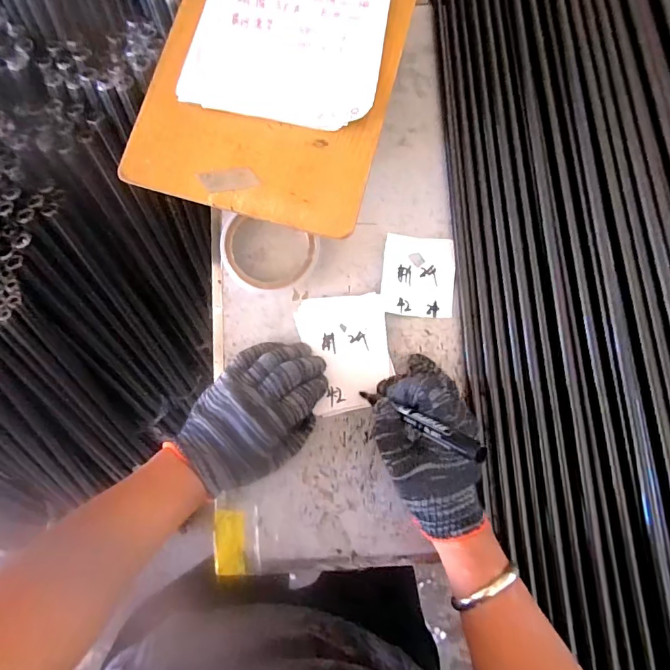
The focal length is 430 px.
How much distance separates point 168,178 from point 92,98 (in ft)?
1.05

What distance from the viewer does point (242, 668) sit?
12.38 inches

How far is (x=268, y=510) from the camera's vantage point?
1.356 feet

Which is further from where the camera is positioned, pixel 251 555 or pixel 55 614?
pixel 251 555

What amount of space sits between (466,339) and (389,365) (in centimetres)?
8.0

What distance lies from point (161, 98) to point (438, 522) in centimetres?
40.5

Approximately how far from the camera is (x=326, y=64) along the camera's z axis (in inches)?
13.20

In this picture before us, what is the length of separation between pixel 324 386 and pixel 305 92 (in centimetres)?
25.3

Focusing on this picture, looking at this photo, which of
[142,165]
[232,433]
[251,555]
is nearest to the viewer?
[142,165]

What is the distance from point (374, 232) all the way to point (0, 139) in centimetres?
49.3

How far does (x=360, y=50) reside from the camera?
1.110 feet

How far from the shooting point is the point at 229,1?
0.33 m

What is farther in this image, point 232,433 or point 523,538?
point 523,538

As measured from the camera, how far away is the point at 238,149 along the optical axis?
0.33 m

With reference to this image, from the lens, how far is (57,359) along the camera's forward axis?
563 millimetres

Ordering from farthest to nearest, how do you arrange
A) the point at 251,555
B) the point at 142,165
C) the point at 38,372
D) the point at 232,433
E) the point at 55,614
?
the point at 38,372 → the point at 251,555 → the point at 232,433 → the point at 142,165 → the point at 55,614

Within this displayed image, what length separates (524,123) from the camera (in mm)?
448

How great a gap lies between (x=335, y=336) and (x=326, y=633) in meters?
0.25

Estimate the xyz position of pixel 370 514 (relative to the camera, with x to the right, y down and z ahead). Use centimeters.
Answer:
(2.9, 16.4, 42.2)

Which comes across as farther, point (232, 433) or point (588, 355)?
point (588, 355)

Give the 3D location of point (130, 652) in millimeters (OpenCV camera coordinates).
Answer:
(-176, 268, 375)

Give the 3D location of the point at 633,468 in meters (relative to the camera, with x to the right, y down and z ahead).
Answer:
(0.250, 0.110, 0.408)

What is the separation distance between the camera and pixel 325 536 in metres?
0.41
